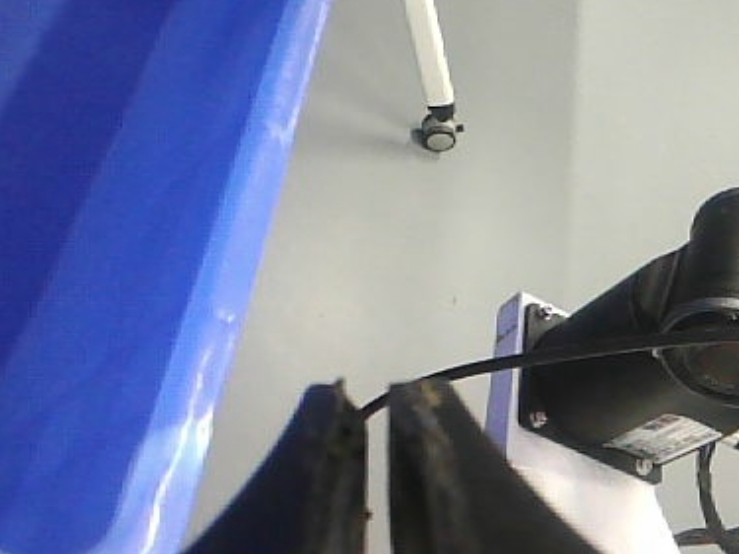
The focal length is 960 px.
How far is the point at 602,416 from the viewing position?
498mm

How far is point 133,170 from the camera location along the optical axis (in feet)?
1.204

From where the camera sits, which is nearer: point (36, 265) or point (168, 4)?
point (36, 265)

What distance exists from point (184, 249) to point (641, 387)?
28.4cm

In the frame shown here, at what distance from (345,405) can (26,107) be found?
34.8 cm

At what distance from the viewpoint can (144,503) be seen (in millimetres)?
204

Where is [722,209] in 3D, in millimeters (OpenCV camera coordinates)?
(157, -30, 428)

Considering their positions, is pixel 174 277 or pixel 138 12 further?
pixel 138 12

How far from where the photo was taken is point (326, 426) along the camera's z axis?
4.09 inches

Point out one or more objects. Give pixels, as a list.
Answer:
- castor leg (422, 16)

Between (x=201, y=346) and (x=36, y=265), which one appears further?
(x=36, y=265)

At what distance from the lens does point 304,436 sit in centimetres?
10.2

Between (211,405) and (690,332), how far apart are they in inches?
9.88

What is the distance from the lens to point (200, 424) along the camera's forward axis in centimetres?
21.9

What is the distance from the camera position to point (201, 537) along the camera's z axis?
0.276ft

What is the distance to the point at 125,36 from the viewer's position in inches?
18.21

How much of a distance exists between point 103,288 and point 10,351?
7.6 centimetres

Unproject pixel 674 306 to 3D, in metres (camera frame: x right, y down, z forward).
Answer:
(0.134, 0.013, 0.425)
